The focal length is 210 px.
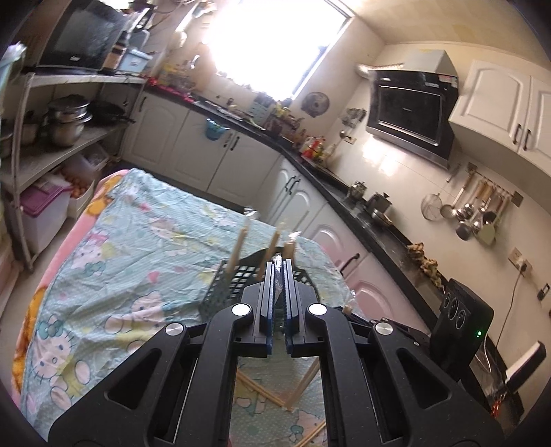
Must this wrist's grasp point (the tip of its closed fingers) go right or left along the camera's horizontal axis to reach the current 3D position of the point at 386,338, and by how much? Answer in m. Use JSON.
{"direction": "right", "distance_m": 0.040}

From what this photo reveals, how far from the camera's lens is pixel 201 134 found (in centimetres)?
145.7

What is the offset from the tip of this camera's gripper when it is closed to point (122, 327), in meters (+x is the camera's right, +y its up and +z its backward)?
(-0.218, -0.122, -0.085)

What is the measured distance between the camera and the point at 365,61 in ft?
6.061

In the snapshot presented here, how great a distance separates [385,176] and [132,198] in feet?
5.134

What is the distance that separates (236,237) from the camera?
22.72 inches

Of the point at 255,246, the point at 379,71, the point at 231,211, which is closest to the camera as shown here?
the point at 255,246

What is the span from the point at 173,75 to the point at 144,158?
815 mm

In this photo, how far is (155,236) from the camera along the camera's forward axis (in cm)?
40.3

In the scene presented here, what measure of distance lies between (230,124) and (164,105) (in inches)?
21.38

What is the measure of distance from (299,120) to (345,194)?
1.129m

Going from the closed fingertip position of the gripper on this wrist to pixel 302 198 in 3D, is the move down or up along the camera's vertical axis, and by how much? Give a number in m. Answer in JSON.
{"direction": "up", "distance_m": 0.157}

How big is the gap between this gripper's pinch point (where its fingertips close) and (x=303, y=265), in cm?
53.4

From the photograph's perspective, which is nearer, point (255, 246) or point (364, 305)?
point (255, 246)

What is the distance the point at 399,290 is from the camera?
586 mm

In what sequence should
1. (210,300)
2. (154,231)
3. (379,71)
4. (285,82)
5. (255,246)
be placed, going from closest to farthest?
(210,300) → (154,231) → (255,246) → (379,71) → (285,82)

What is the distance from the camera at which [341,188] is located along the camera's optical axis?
4.671ft

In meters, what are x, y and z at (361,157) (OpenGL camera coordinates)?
(0.757, 0.541, -1.710)

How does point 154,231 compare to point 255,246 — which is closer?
point 154,231

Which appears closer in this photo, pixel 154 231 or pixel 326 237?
pixel 154 231

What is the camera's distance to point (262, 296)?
0.297 ft

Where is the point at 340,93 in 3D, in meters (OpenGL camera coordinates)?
(0.736, 1.424, -2.022)

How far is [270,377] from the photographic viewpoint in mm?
283

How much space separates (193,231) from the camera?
1.602ft

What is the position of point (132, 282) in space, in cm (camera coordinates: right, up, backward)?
(-23.8, -10.7, -28.6)

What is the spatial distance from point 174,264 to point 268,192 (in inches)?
53.91

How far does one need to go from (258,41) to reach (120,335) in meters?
2.439
